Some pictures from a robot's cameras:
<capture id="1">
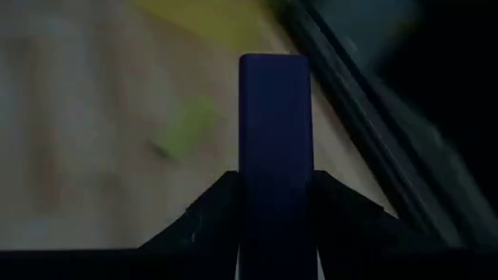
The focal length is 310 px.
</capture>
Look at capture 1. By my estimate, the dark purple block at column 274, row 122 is 10.1 centimeters from the camera.
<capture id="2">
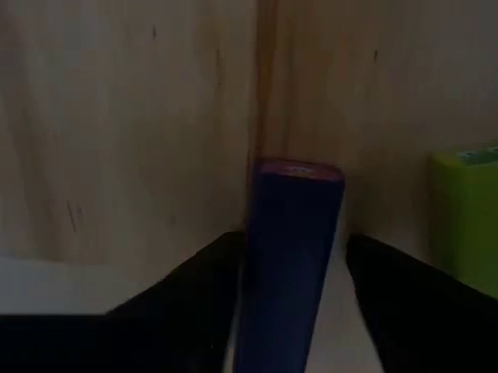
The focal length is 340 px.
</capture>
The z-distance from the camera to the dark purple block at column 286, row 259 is 9.6 centimeters.
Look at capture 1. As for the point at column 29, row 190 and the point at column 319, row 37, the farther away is the point at column 319, row 37.
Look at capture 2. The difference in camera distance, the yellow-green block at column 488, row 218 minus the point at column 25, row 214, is -2.8 centimeters.
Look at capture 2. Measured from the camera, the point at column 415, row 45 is 8.3 centimeters away.
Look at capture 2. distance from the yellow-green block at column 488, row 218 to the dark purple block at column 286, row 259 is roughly 5.5 centimeters
